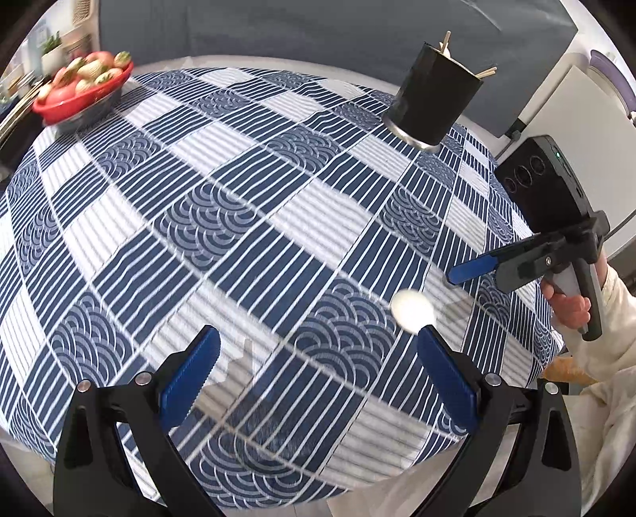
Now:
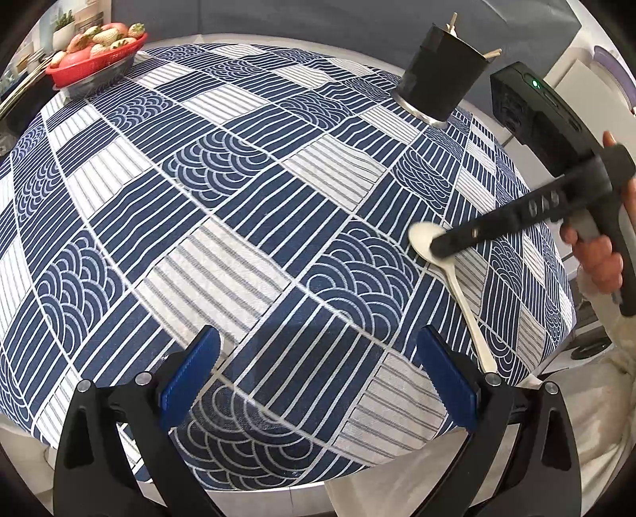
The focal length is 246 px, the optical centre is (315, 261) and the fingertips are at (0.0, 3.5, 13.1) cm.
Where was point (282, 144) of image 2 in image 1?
[269, 195]
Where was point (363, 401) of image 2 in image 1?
[345, 440]
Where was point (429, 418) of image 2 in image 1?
[407, 450]
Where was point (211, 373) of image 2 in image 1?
[216, 419]
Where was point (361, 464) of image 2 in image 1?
[344, 489]
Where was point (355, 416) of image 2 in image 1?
[338, 452]
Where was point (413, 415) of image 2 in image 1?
[392, 449]
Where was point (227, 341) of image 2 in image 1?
[227, 395]
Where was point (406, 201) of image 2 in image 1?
[392, 249]
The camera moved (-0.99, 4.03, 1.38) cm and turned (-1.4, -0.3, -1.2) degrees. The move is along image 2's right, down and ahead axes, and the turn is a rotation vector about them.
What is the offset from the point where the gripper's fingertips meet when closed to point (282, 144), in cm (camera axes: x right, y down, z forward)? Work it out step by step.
Match in image 1: (269, 195)
Lens distortion: too large to triangulate
Estimated depth ~ 20.8 cm
Right of the camera ~ -3.1 cm
Down from the camera ~ -10.8 cm
From the fingertips = (right, down, depth) - fingertips = (-3.1, -10.8, 20.8) - (0.0, 3.5, 13.1) = (-3.1, -14.3, 7.7) cm
If I closed now, would that point be between the fingertips? no
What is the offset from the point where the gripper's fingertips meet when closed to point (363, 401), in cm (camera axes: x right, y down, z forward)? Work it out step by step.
Match in image 1: (345, 440)
Lens distortion: too large to triangulate
Estimated depth ~ 13.3 cm
Right of the camera ~ 3.0 cm
Down from the camera ~ 8.7 cm
From the fingertips = (right, down, depth) - fingertips = (3.0, 8.7, 13.3) - (0.0, 3.5, 13.1) = (3.0, 5.2, 0.2) cm
If I closed now, would that point be between the fingertips? no
